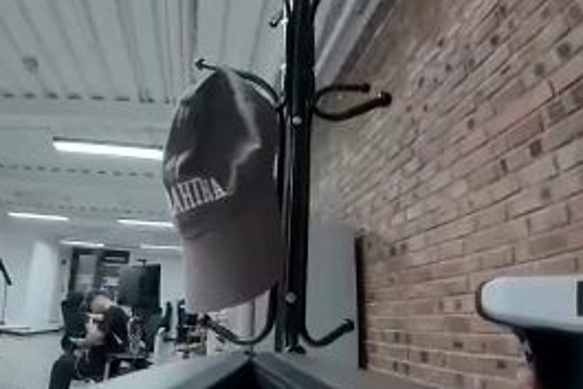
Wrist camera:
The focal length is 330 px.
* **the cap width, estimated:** 11.7 cm
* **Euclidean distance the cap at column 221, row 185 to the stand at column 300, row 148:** 17.8 cm
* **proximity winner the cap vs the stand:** the cap
